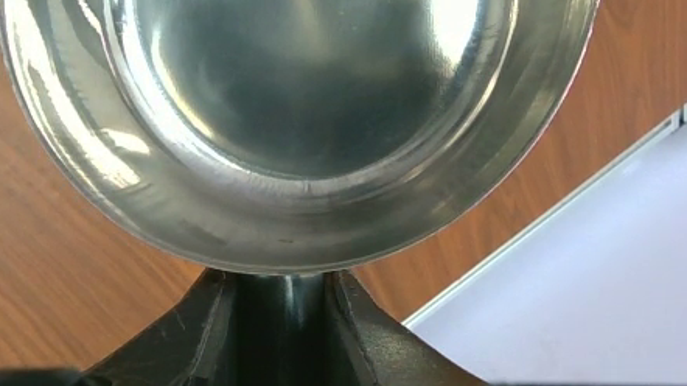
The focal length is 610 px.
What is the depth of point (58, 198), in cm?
35.6
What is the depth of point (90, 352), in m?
0.410
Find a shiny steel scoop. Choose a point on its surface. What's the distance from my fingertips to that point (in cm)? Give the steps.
Where the fingertips would meet: pixel (283, 267), depth ≈ 14.9 cm
Shiny steel scoop: pixel (292, 28), depth ≈ 11.3 cm
Ahead = object depth - fingertip depth = 11.3 - 14.9 = -3.6 cm
Right of the fingertips ≈ 0.2 cm
Down from the fingertips ≈ -4.8 cm
Distance = sqrt(ahead^2 + right^2 + down^2) = sqrt((-3.6)^2 + 0.2^2 + (-4.8)^2) = 6.0 cm
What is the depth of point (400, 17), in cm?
11.4
